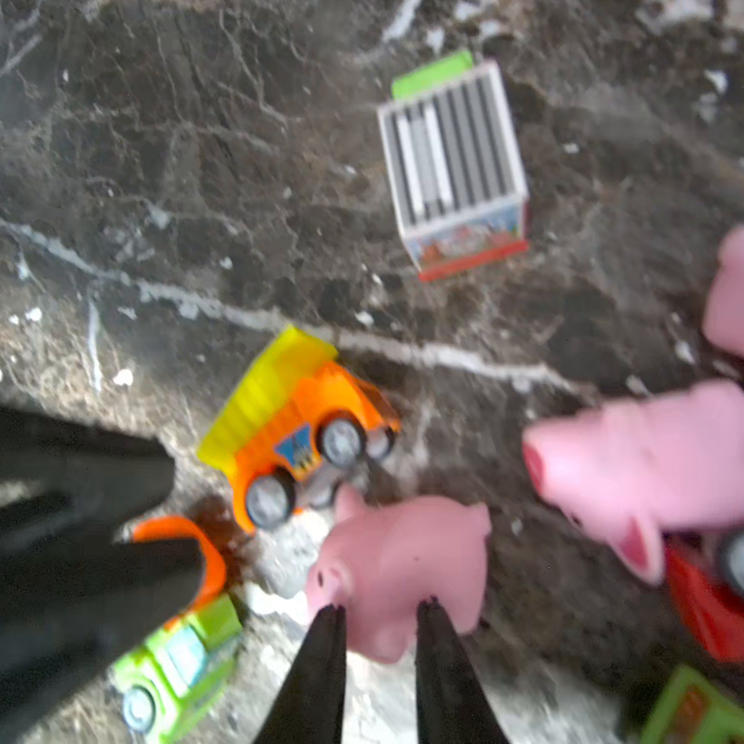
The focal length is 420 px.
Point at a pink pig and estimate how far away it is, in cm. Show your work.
Position in the image: (400, 553)
Edges: (312, 567), (483, 588)
Apparent span = √((483 - 312)² + (588 - 567)²) = 172 px
Real span ≈ 4.1 cm
Depth = focal length × real span / apparent span = 420 × 4.1 / 172 = 10.0 cm
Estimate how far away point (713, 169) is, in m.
0.10
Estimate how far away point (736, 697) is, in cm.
9.6
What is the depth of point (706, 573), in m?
0.08
